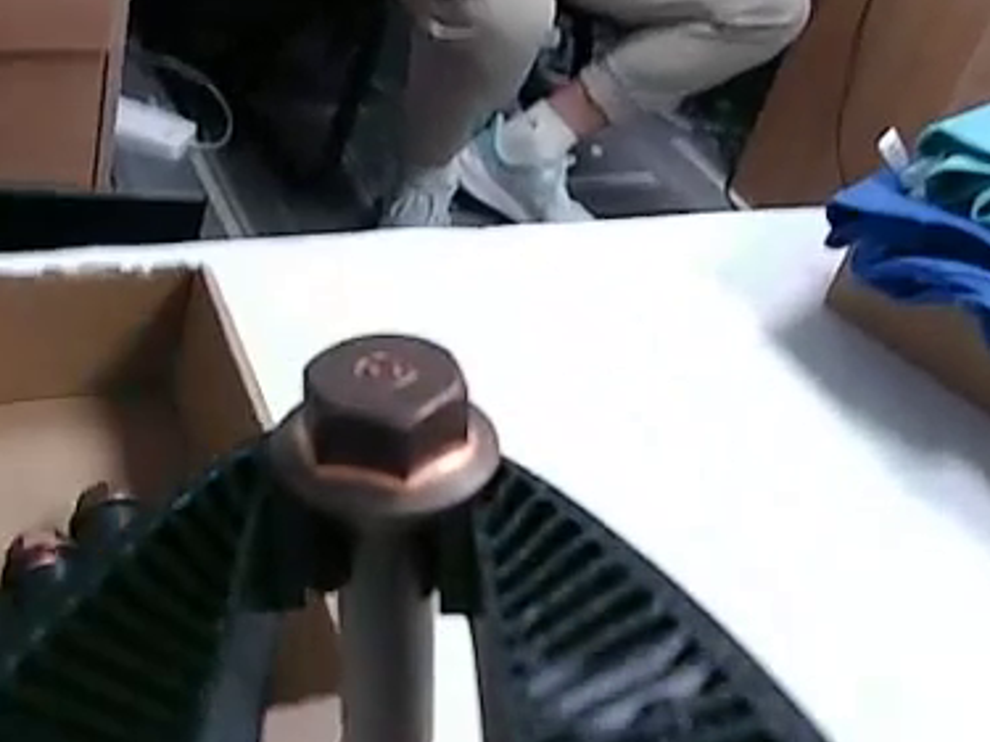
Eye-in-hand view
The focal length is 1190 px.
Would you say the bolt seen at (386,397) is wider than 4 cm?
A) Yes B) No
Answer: B
